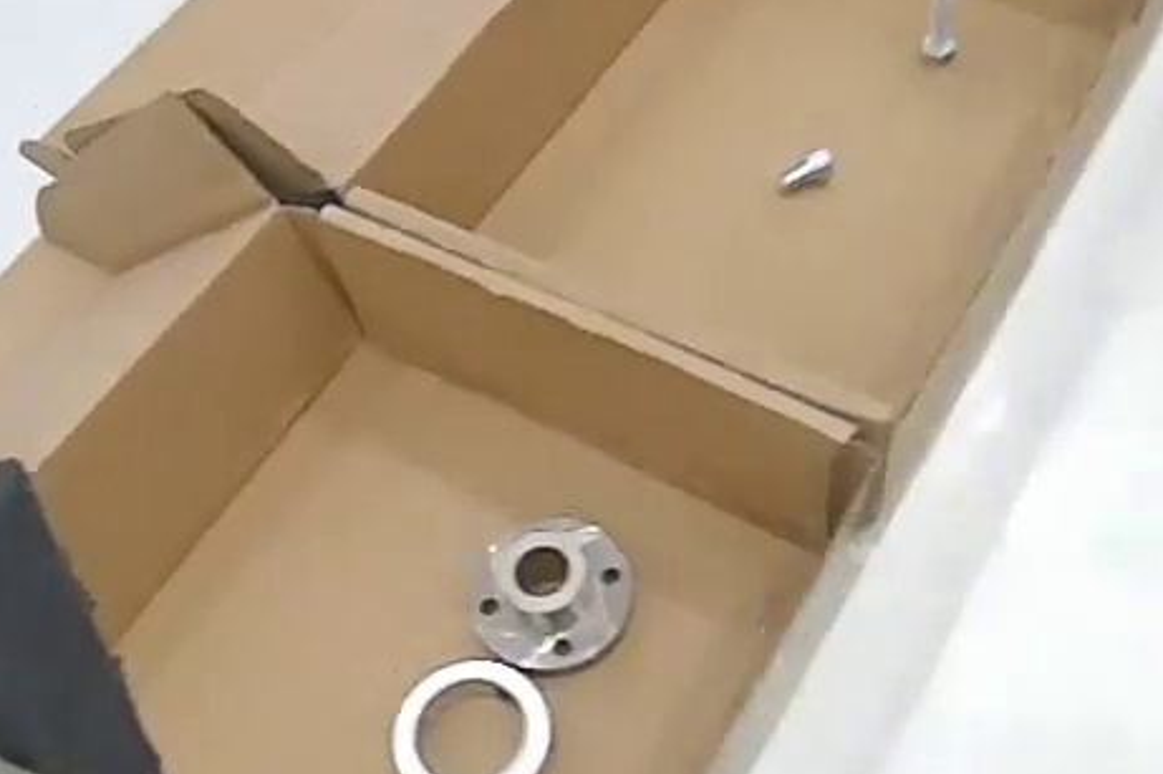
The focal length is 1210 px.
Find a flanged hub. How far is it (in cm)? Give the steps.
Pixel: (556, 588)
Endpoints: (553, 518), (553, 674)
Size in the image = 674 - 518 = 156 px
Real size: about 5.1 cm
Distance = focal length * real size / size in the image = 1210 * 5.1 / 156 = 39.6 cm
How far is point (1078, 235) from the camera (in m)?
0.475
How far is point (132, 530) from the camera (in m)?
0.413
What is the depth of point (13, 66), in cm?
158.7
